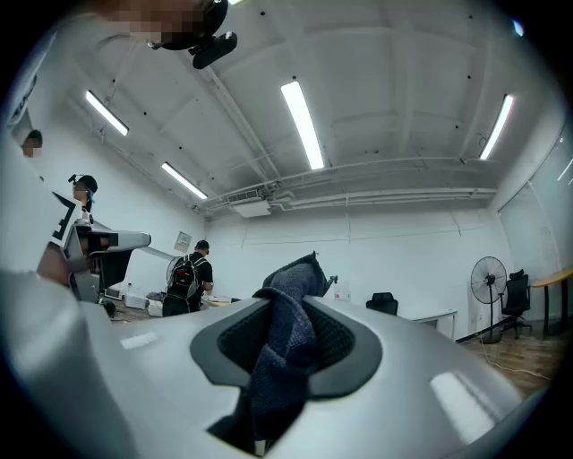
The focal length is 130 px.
range to the surface at (355, 178) (metres): 2.75
d(the surface at (334, 218), the surface at (380, 177)) (metres): 1.46
camera-nearest of the surface at (192, 194) and the surface at (353, 234): surface at (353, 234)
the surface at (171, 188) observed depth (metres): 3.05
depth reading for the surface at (380, 177) (metres): 2.58
the surface at (334, 218) camera distance (metres): 2.86
